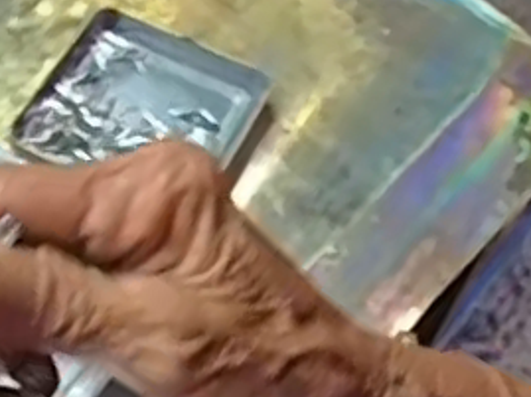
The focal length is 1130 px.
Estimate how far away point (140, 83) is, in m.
0.533
